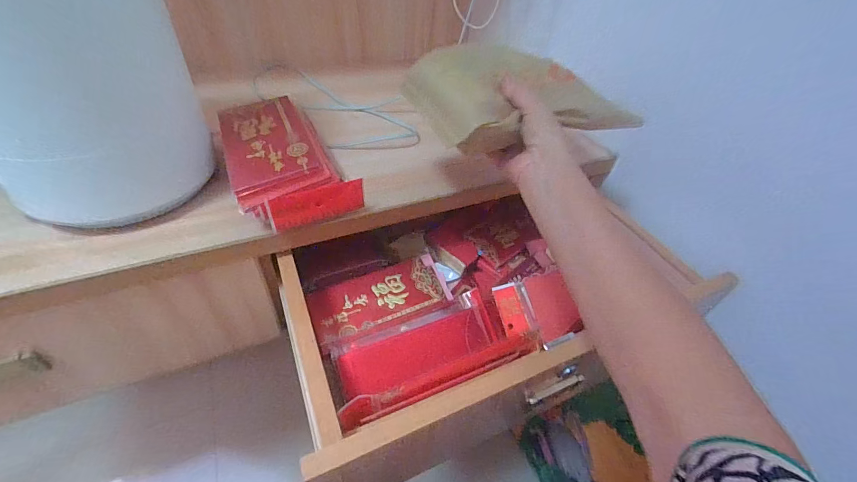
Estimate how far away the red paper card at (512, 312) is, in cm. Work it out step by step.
Edge pixels: (506, 283), (521, 335)
Actual span ≈ 6.6 cm
Span in pixels = √((521 - 506)² + (335 - 283)²) = 54 px
Focal length ≈ 370 px
Distance = focal length × actual span / span in pixels = 370 × 6.6 / 54 = 45.2 cm
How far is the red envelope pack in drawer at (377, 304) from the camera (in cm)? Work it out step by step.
Edge pixels: (314, 331), (444, 277)
Actual span ≈ 18.9 cm
Span in pixels = √((444 - 314)² + (331 - 277)²) = 141 px
Distance = focal length × actual span / span in pixels = 370 × 18.9 / 141 = 49.6 cm
